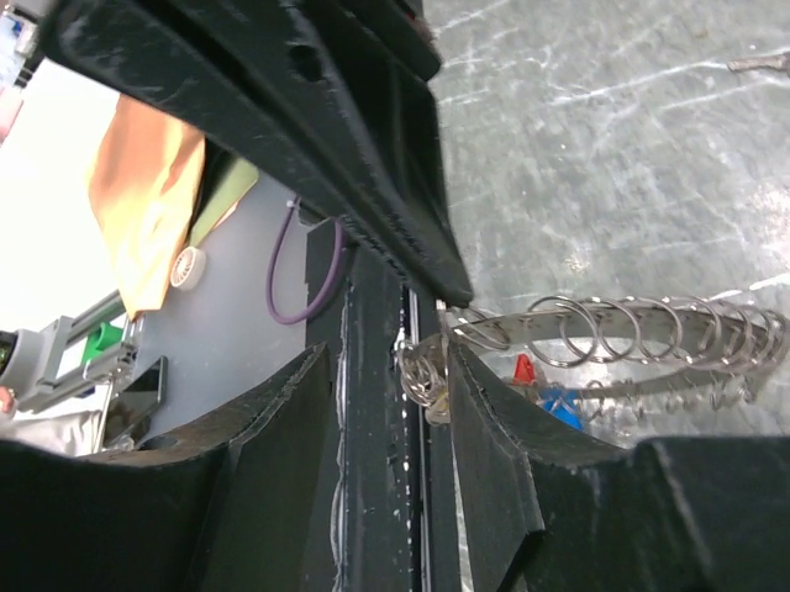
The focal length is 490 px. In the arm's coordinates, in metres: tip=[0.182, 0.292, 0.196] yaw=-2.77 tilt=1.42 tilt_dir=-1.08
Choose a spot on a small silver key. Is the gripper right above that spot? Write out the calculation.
Small silver key: at (769, 62)
Where the gripper would land: (594, 448)
Gap right in the image ≈ 0.149 m
Gap up in the image ≈ 0.210 m
Image right, in the arm's axes = (cos(yaw), sin(yaw)) = (cos(-2.77), sin(-2.77)) = (-0.932, -0.363)
Image up, in the arm's axes = (-sin(yaw), cos(yaw)) = (0.363, -0.932)
Move = gap right * image right + gap up * image up = 0.149 * (-0.932, -0.363) + 0.210 * (0.363, -0.932) = (-0.063, -0.250) m
New position = tip + move = (0.182, 0.292) + (-0.063, -0.250) = (0.119, 0.042) m
Distance to move = sqrt((-0.063)^2 + (-0.250)^2) = 0.258 m
Lined up (within 0.02 m)? 0.258 >= 0.02, so no
